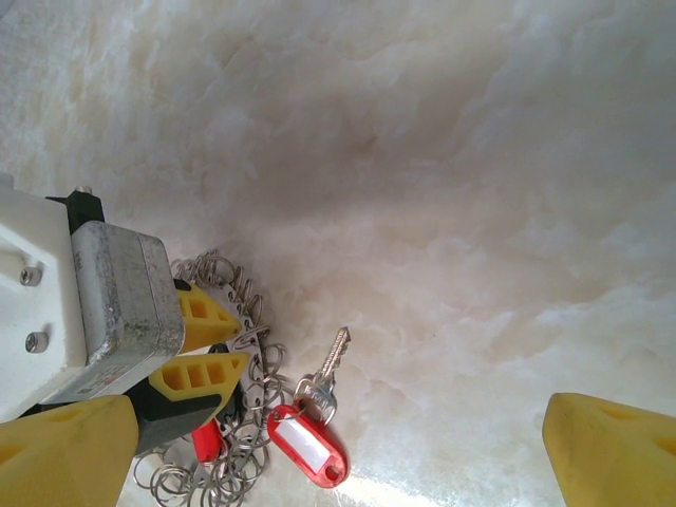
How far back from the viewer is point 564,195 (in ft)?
0.502

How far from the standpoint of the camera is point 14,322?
11.5 centimetres

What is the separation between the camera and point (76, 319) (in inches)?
4.18

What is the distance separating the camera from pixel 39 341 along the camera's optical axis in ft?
0.343

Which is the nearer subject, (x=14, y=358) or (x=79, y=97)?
(x=14, y=358)

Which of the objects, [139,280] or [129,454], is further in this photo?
[139,280]

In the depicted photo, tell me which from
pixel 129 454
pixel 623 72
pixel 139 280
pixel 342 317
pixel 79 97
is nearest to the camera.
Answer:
pixel 129 454

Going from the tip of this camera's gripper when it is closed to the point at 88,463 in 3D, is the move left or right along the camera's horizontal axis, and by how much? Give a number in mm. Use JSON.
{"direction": "left", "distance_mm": 48}

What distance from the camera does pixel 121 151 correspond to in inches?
14.35

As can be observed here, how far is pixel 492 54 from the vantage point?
173 mm

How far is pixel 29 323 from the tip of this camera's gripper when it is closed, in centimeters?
8.7

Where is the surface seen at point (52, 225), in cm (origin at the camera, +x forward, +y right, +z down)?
(11.6, -8.0, -0.9)

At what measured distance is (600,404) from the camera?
3.29 inches

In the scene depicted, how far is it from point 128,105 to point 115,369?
1.058 feet

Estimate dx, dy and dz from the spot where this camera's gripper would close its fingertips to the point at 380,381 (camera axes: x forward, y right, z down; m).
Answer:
(0.100, 0.019, 0.022)

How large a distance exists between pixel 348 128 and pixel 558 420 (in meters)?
0.169

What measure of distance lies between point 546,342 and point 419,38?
0.480 ft

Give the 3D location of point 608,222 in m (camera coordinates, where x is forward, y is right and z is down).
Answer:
(0.144, 0.095, -0.012)

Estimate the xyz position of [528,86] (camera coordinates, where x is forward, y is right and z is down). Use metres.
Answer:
(0.164, 0.076, -0.068)

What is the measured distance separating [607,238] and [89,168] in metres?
0.433

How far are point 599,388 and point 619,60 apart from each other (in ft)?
0.378

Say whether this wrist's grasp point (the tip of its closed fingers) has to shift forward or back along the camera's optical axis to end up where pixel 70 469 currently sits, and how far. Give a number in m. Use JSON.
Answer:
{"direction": "back", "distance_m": 0.021}

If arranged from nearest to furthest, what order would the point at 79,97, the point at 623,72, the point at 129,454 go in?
1. the point at 129,454
2. the point at 623,72
3. the point at 79,97

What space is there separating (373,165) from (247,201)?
9.2 cm

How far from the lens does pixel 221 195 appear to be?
0.274 meters

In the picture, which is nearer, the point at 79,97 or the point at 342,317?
the point at 342,317

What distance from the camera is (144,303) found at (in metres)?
0.115
